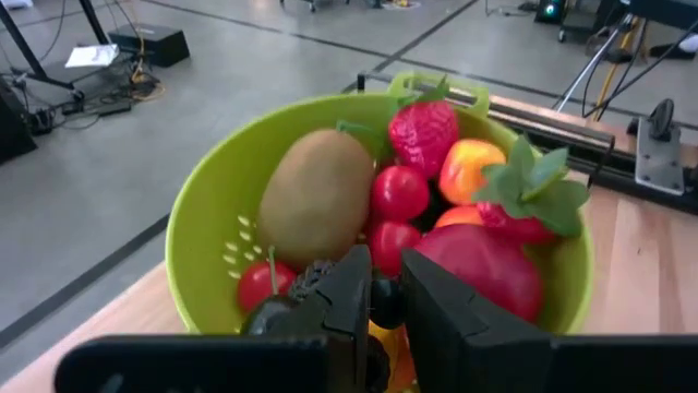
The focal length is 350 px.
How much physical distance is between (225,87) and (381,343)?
2798 mm

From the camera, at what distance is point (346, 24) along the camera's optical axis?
3552 millimetres

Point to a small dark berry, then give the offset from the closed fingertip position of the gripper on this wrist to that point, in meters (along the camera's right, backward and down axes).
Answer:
(382, 298), offset (-0.002, 0.009, 0.009)

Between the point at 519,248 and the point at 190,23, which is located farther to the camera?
the point at 190,23

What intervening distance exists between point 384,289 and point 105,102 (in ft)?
9.692

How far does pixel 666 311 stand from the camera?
33.6 cm

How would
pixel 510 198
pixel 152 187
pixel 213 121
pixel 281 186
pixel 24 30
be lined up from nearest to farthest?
1. pixel 510 198
2. pixel 281 186
3. pixel 152 187
4. pixel 213 121
5. pixel 24 30

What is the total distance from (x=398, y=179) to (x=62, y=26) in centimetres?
420.3

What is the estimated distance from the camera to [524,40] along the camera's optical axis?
3.269 meters

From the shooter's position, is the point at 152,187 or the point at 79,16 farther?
the point at 79,16

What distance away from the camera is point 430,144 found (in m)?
0.160

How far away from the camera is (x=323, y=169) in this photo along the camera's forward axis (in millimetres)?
150

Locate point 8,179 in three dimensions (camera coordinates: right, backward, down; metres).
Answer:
(-1.830, -1.862, -0.108)

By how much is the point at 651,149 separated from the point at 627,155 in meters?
0.036

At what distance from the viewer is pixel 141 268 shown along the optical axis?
57.10 inches

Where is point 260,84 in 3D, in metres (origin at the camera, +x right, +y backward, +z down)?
(-0.687, -2.633, -0.861)

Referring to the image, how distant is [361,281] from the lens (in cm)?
8.1

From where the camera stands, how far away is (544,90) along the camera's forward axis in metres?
2.569
